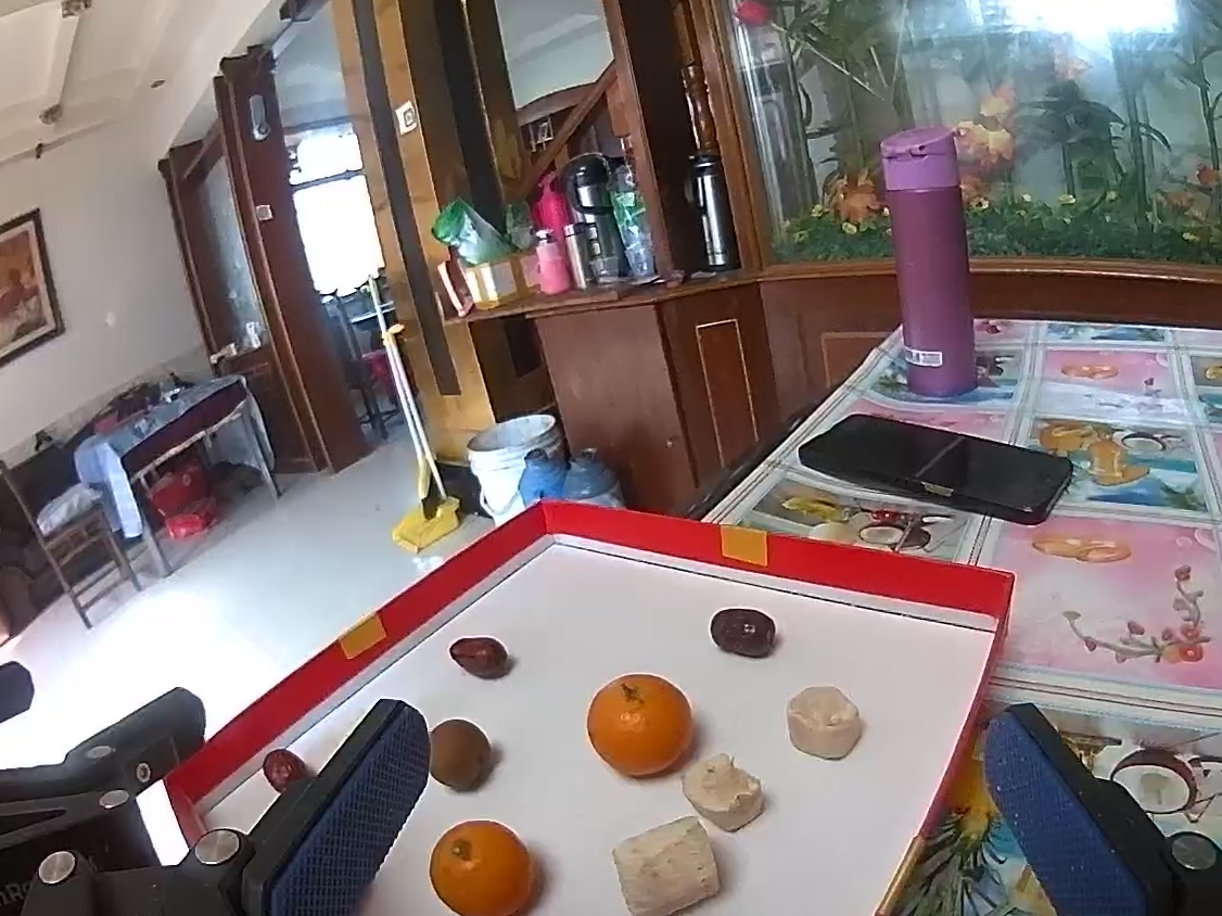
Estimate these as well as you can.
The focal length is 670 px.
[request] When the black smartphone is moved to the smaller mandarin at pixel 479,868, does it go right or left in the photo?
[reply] Left
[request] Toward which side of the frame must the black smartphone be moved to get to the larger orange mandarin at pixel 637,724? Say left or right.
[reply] Left
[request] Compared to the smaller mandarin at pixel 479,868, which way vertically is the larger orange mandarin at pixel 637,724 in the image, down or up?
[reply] Up
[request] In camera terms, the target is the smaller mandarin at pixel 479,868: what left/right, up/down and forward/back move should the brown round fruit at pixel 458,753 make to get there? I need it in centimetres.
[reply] 2.4 cm right, 1.4 cm down, 5.4 cm back
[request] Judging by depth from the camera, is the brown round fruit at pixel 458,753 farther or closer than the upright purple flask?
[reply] Closer
